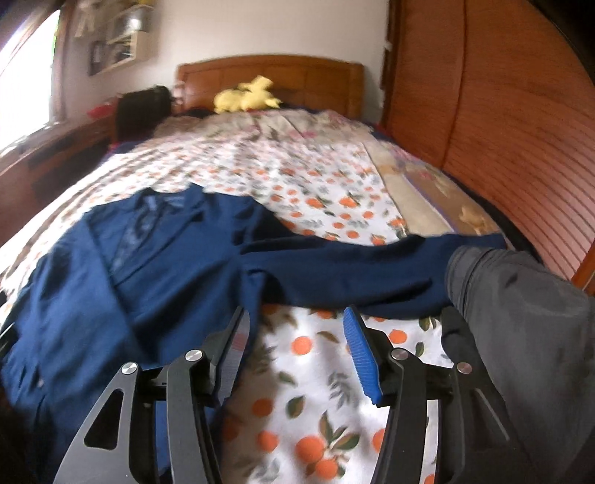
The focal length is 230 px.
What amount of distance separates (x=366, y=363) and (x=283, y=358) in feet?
0.488

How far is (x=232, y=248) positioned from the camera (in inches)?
11.34

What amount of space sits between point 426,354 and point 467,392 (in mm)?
182

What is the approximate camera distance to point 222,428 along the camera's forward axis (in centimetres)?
14.5

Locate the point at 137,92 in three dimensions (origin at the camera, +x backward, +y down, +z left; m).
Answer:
(-0.856, -0.971, 0.969)

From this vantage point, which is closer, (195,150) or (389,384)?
(389,384)

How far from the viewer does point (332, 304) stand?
0.245 m

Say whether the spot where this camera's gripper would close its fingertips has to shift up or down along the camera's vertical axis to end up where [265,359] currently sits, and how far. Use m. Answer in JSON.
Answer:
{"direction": "down", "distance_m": 0.067}

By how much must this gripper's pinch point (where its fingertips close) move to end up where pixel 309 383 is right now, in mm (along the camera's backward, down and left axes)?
(-57, 83, -9)

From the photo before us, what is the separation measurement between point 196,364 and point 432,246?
335mm

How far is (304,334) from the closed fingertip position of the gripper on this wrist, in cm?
10.8

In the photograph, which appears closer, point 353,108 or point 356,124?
point 356,124

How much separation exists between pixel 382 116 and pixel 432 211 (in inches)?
47.56

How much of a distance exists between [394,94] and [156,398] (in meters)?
1.584

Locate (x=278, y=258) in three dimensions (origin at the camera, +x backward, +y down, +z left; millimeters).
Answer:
(-268, 6, 23)

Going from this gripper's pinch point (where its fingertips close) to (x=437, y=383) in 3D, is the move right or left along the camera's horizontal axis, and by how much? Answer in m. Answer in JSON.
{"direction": "right", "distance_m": 0.047}

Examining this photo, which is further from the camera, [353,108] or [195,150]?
[353,108]

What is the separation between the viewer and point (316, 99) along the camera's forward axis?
1.418 m

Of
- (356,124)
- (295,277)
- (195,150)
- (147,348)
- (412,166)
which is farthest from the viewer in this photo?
(356,124)

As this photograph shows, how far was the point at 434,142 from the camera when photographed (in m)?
0.758

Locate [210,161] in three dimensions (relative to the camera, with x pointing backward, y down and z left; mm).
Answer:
(-648, -292, 278)

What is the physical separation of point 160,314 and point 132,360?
60 mm

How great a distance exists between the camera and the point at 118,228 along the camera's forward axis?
0.347 meters

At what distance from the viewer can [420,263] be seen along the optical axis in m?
0.275

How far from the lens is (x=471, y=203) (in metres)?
0.410

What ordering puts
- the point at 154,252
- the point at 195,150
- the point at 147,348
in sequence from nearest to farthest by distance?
the point at 147,348 < the point at 154,252 < the point at 195,150

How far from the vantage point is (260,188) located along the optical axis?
494 millimetres
